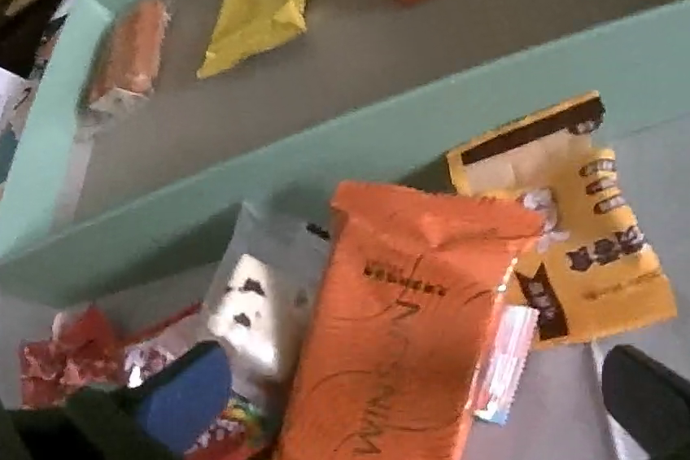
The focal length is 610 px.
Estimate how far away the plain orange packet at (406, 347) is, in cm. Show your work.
True size ≈ 5.8 cm
Endpoints: (308, 325), (487, 366)
Apparent size = √((487 − 308)² + (366 − 325)²) = 184 px
Distance = focal length × true size / apparent size = 610 × 5.8 / 184 = 19.2 cm
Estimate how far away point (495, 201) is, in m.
0.19
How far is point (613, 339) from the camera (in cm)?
18.8
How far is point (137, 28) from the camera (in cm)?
36.3
